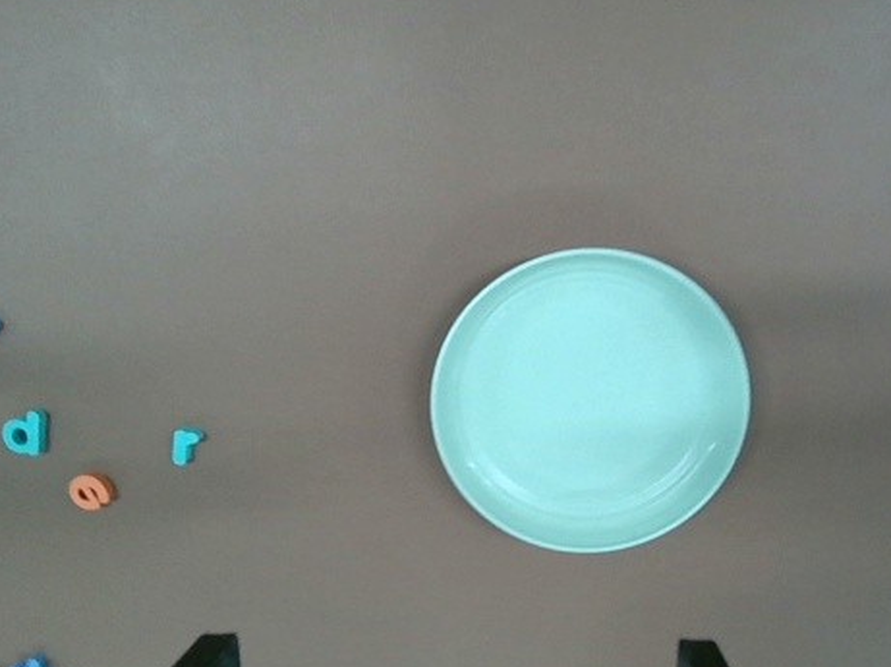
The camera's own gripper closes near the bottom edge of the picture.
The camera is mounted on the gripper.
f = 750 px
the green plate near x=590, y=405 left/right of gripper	right
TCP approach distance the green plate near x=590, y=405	32 centimeters
